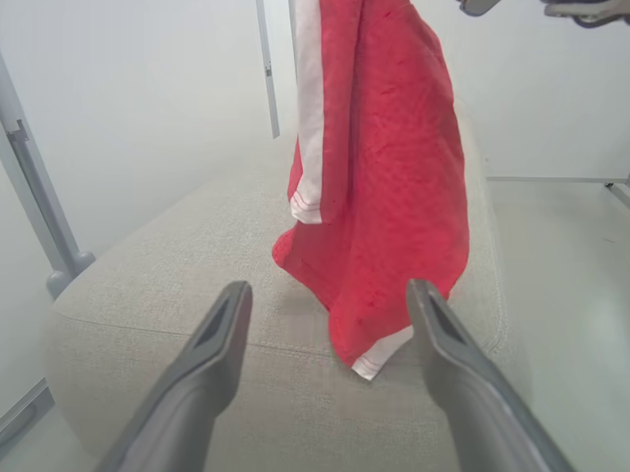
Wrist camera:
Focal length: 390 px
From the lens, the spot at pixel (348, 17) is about 24.6 cm away.
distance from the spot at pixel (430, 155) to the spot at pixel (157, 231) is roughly 43.6 cm
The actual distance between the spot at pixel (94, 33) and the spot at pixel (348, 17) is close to 76.4 cm.
